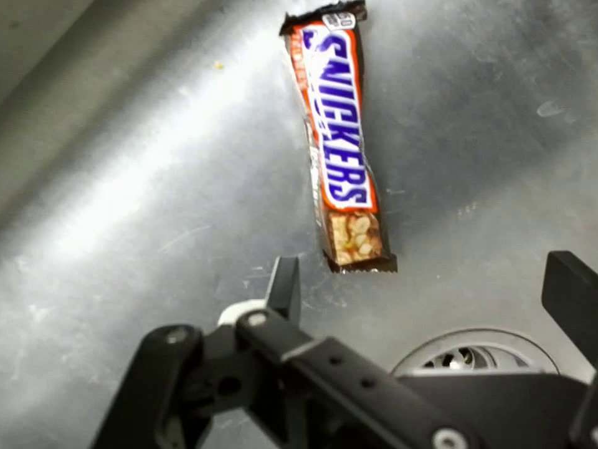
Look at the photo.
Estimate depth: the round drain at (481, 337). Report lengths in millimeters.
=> 250 mm
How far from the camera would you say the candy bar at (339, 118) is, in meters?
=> 0.195 m
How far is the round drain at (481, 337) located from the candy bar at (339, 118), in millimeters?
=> 150 mm
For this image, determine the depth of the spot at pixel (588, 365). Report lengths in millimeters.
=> 253 mm
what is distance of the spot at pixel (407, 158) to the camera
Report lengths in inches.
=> 8.5 in
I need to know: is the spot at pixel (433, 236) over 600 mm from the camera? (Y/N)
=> N
